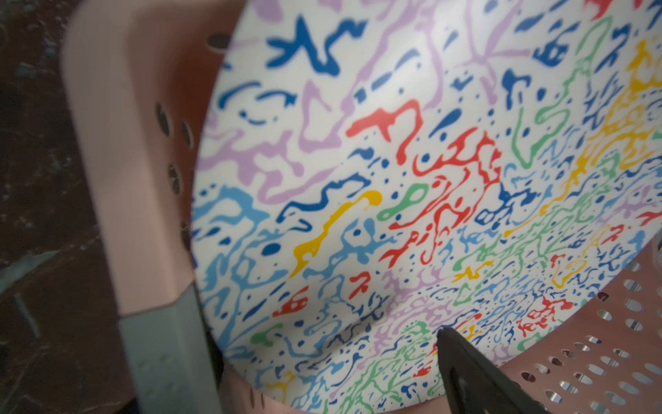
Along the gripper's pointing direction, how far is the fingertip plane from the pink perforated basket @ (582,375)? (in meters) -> approx. 0.030 meters
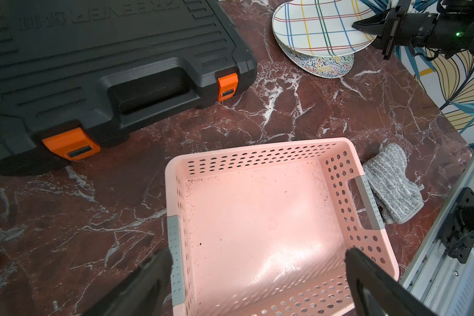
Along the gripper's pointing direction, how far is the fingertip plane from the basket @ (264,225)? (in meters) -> approx. 0.161 meters
